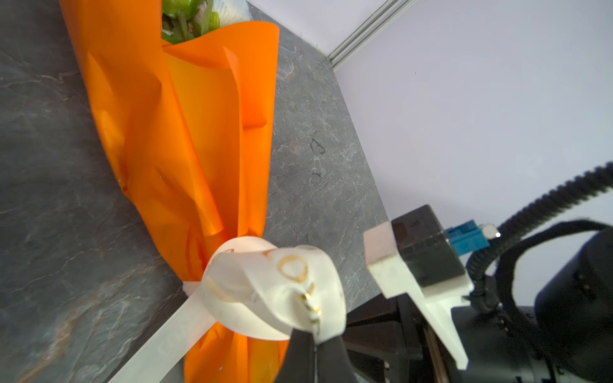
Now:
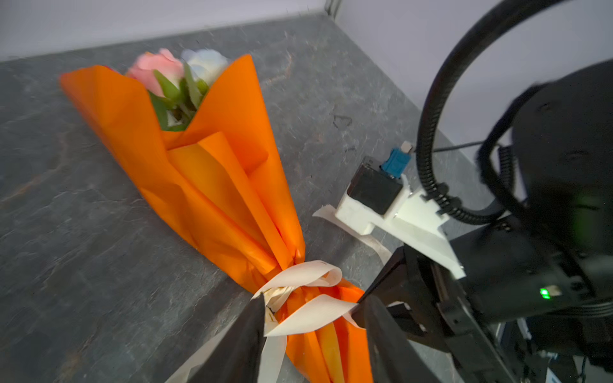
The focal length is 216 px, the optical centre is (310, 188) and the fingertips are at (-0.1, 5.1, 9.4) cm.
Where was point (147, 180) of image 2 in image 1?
[111, 52]
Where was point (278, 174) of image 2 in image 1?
[268, 149]
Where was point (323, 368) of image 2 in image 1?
out of view
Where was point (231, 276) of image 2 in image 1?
[154, 236]
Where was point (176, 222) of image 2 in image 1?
[116, 129]
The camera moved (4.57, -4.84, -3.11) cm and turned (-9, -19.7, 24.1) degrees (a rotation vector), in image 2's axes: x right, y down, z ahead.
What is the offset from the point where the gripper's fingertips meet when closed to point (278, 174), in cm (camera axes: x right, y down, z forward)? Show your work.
In image 1: (268, 149)
Lens distortion: small
With the camera's turn undone = (268, 149) rotated by (9, 19.7, -24.1) degrees = (321, 120)
Shift in y = 120 − 174 = -54 px
Pixels from centre = 120 − 188 = -68 px
Depth = (focal length × move down − pixels from centre × move ahead) / shift = (216 × (-4.84) − (-68) × (-3.11)) / (-54) = (-1045.44 − 211.48) / (-54) = -1256.92 / (-54) = 23.3 cm
Right of the camera = (x − centre x) × depth / focal length = (278 − 310) × 23.3 / 216 = -3.5 cm
Down from the camera = (y − centre y) × depth / focal length = (174 − 188) × 23.3 / 216 = -1.5 cm
From the fingertips = (right, down, depth) − fingertips = (-3.5, -1.5, 23.3) − (-0.1, 5.1, 9.4) = (-3.4, -6.6, 13.9) cm
Between the fingers? no
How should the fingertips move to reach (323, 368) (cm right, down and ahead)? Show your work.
In image 1: out of view, so can't triangulate
Depth ≈ 18.7 cm
Right of the camera ≈ 1.1 cm
Down from the camera ≈ 14.7 cm
From the fingertips = (right, down, depth) − fingertips = (1.1, 14.7, 18.7) − (-0.1, 5.1, 9.4) = (1.2, 9.6, 9.3) cm
Between the fingers? no
